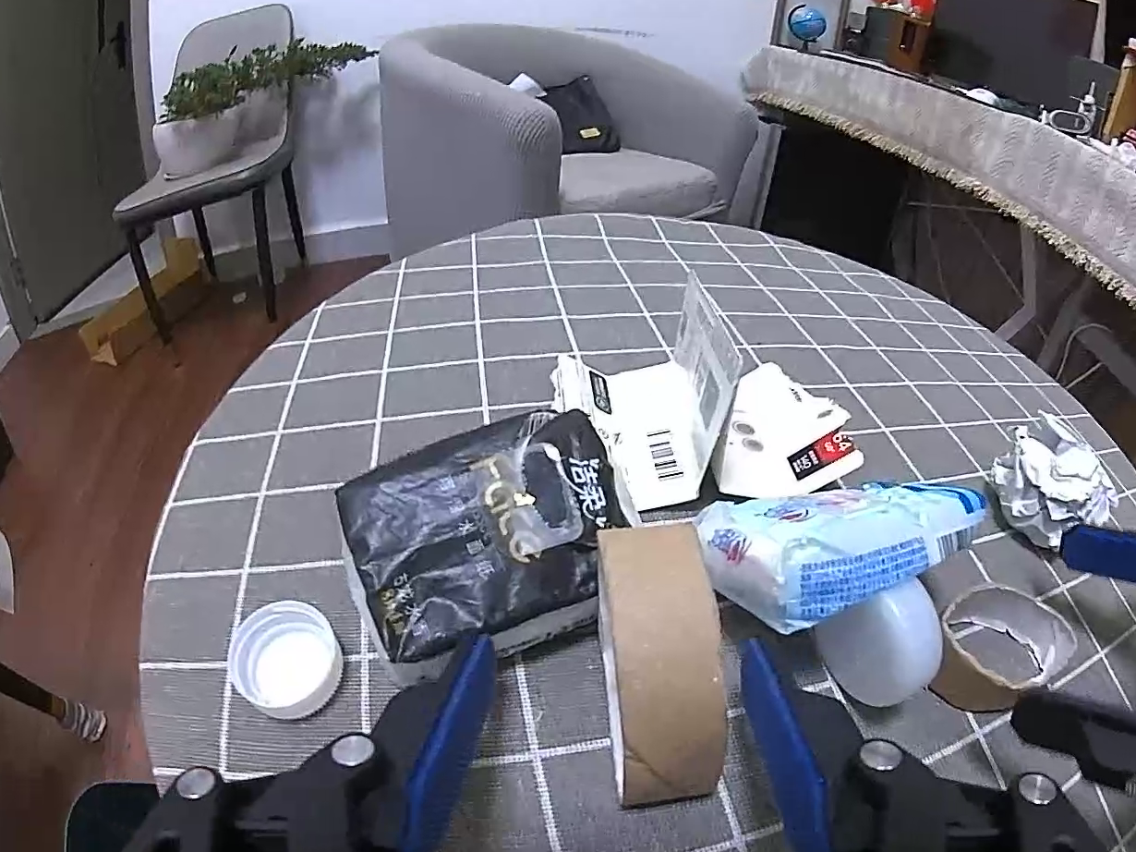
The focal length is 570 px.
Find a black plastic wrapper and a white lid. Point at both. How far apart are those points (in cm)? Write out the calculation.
Black plastic wrapper: pixel (472, 532), depth ≈ 13.4 cm
White lid: pixel (285, 657), depth ≈ 12.6 cm
Gap in the image plane ≈ 6.2 cm
Depth gap = 13.4 - 12.6 = 0.8 cm
Total distance = √(gap in the image plane² + depth gap²) = √(6.2² + 0.8²) = 6.3 cm
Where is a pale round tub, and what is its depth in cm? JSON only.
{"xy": [885, 643], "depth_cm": 11.8}
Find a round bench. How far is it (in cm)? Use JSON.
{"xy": [805, 302], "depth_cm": 30.3}
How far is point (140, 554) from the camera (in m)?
0.697
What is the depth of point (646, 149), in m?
1.148
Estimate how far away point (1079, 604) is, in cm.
16.7
